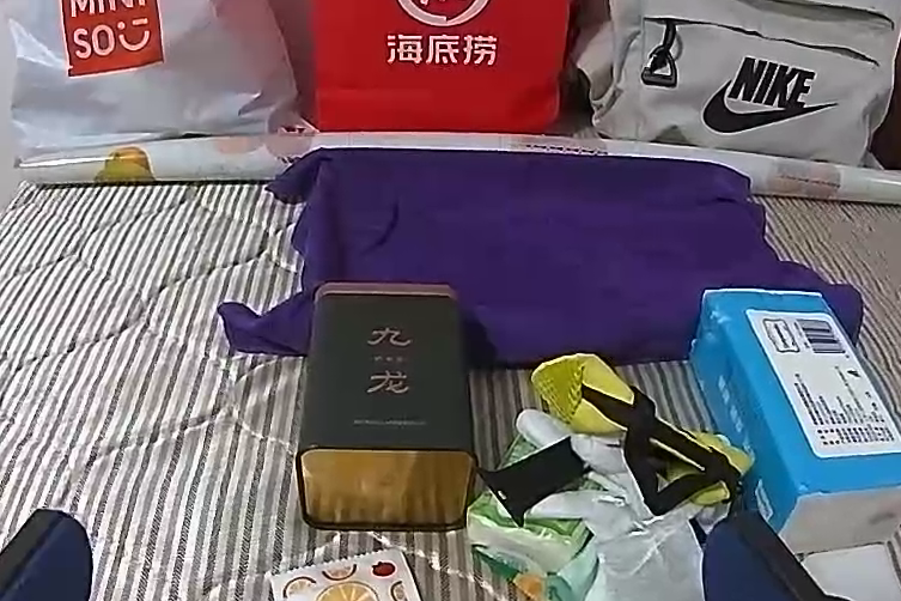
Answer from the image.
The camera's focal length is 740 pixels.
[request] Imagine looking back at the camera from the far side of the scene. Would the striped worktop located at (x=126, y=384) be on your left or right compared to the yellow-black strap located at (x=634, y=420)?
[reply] Right
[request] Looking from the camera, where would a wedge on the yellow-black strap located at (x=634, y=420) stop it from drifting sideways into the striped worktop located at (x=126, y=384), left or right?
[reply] Left
